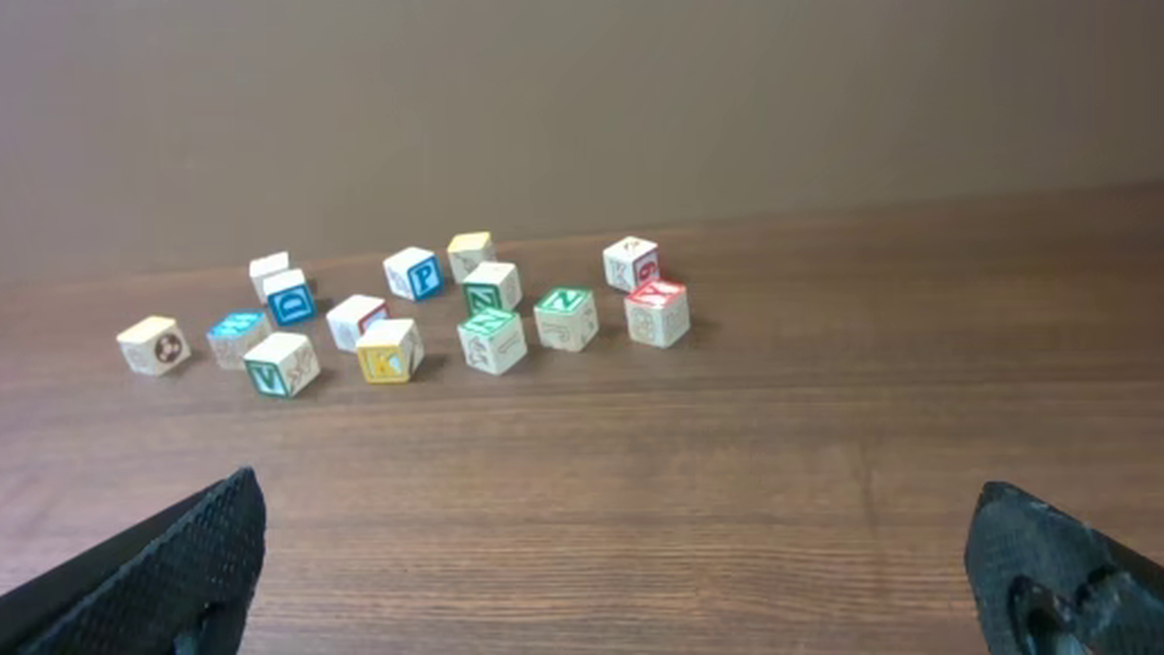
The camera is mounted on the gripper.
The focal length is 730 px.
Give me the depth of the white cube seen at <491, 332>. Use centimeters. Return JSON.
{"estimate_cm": 45.8}
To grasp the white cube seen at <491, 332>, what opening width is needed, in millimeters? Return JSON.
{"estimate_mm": 40}
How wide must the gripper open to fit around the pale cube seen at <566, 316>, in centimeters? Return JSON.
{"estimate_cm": 4.0}
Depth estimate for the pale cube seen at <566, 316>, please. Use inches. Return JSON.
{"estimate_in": 18.4}
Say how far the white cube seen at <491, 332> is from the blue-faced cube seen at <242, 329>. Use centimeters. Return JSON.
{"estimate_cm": 19.1}
